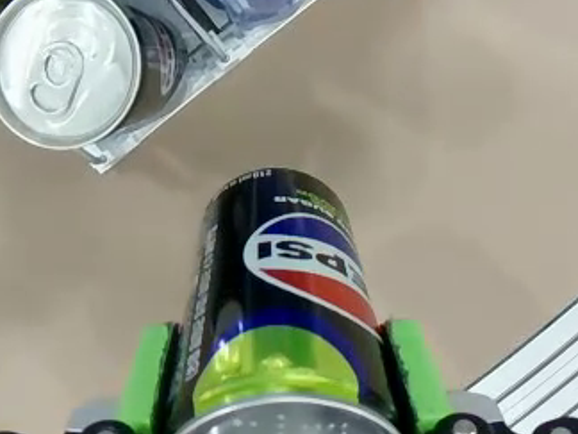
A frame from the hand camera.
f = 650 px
**I need to know: is the black beverage can at pixel column 284, row 293 nearer the camera than the spot at pixel column 477, row 359 is? (yes/no)**
Yes.

**The spot at pixel column 373, row 4 or the spot at pixel column 213, row 224: which one is farther away from the camera?**
The spot at pixel column 373, row 4.

**Estimate how far from the lens the spot at pixel column 245, row 199 is. (Unit: m)**
0.180 m.

**Is the spot at pixel column 313, row 6 nearer the camera than the spot at pixel column 241, row 349 is? (yes/no)**
No.

**How far apart, point to point, are the black beverage can at pixel column 284, row 293 and the spot at pixel column 241, row 349? (Unit: m)**
0.018 m.

**Distance of the spot at pixel column 102, row 161 from the lens? (Unit: m)**
0.312 m.

